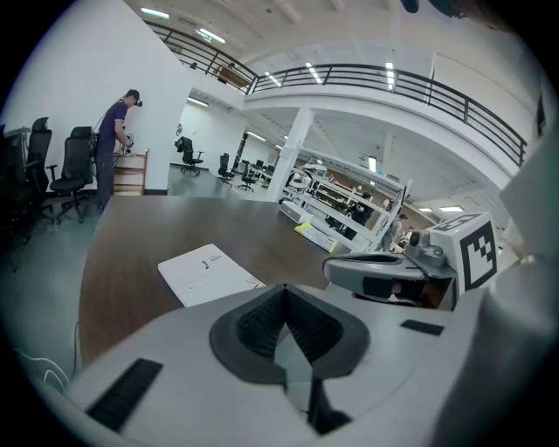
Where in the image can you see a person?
(114, 149)

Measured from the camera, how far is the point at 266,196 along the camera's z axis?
2.842 meters

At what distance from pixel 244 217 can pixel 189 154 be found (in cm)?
437.0

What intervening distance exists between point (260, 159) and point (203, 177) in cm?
280.2

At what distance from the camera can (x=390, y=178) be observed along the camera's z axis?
165.4 centimetres

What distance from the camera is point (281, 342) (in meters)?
0.230

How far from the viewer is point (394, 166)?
10.362 ft

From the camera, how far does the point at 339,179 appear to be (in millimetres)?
5715

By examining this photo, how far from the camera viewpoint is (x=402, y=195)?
1.477 meters

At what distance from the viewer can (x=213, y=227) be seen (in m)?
0.516

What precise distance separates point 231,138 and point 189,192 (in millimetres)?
3284

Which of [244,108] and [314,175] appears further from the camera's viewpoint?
[244,108]

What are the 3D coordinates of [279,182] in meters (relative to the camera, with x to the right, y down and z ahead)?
(-0.030, -0.799, 2.624)

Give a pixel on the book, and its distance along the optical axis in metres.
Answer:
(208, 271), 0.319 metres

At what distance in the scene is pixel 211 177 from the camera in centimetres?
438.4

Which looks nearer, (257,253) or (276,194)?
(257,253)

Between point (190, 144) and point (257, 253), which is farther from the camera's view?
point (190, 144)

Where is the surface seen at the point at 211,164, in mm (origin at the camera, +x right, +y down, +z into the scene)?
(-2722, -2219, 4587)

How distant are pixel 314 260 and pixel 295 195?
2073 millimetres
